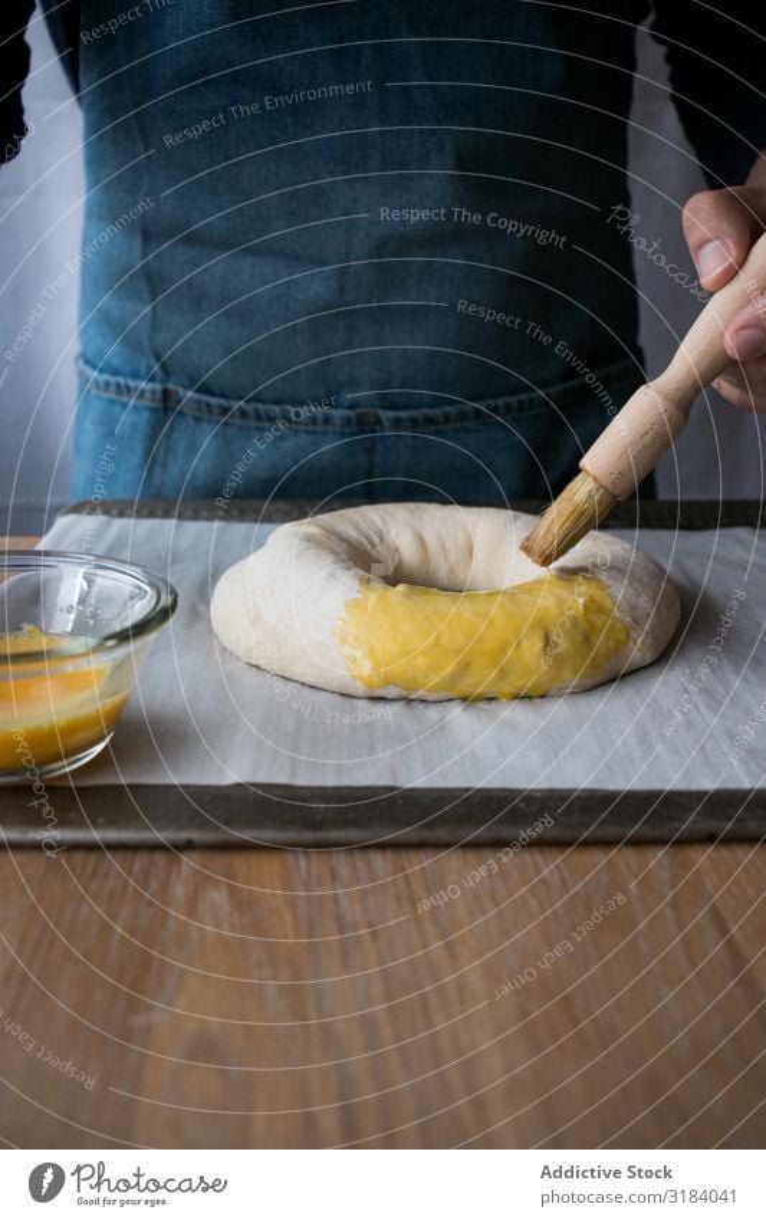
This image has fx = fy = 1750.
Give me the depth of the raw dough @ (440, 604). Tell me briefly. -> Its depth is about 831 millimeters.
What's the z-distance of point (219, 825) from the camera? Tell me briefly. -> Estimated at 717 millimeters.
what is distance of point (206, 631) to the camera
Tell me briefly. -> Maybe 884 millimeters.
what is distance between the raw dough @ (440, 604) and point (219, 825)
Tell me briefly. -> approx 173 millimeters
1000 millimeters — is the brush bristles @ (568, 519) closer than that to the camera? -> yes
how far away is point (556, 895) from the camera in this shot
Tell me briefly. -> Its depth is about 688 millimeters.
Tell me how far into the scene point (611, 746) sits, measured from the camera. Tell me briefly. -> Close to 783 millimeters.
